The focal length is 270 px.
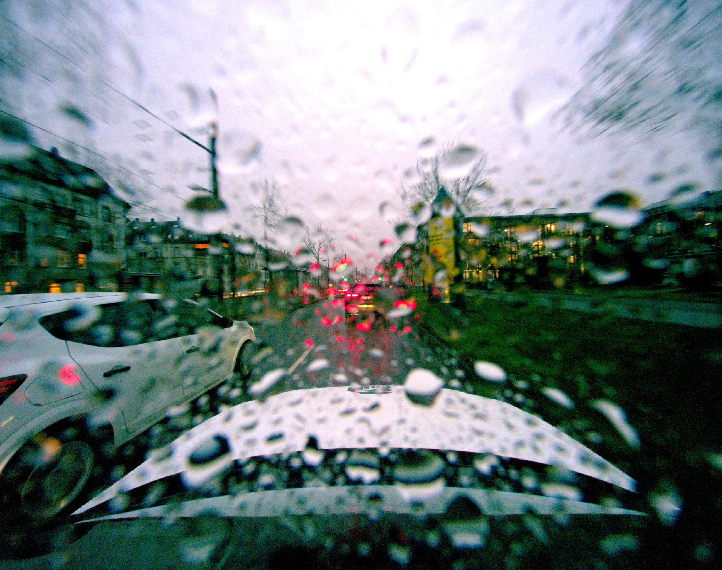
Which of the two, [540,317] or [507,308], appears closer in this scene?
[540,317]

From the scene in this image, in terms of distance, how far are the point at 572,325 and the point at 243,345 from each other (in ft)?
25.5

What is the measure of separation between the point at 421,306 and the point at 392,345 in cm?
545

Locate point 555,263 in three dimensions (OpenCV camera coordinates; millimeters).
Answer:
(20174, -2112, 28822)

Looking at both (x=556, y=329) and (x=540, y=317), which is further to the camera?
(x=540, y=317)

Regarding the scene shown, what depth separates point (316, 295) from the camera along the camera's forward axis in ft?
87.5

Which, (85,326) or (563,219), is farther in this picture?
(563,219)

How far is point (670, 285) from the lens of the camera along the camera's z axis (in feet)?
55.2

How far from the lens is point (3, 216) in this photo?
445 cm

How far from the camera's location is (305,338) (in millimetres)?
7543

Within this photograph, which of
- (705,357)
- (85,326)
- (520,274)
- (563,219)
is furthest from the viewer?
(563,219)

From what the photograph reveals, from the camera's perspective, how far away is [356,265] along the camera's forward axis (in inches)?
409

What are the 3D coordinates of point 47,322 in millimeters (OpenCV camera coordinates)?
(-2139, 258, 1814)

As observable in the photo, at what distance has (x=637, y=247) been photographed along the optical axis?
698 inches

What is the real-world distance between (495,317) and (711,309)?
252 inches

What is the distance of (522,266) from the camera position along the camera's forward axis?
116ft

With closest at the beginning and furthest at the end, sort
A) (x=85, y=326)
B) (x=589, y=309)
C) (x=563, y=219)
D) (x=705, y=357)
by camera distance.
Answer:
1. (x=85, y=326)
2. (x=705, y=357)
3. (x=589, y=309)
4. (x=563, y=219)

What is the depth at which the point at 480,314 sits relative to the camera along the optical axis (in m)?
10.8

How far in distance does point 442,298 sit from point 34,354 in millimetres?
10447

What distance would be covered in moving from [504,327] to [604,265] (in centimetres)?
2268

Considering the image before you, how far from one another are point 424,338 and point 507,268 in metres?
35.1

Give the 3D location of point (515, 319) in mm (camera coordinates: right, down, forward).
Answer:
(4743, 1135, 8593)

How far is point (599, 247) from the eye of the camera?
69.3 ft
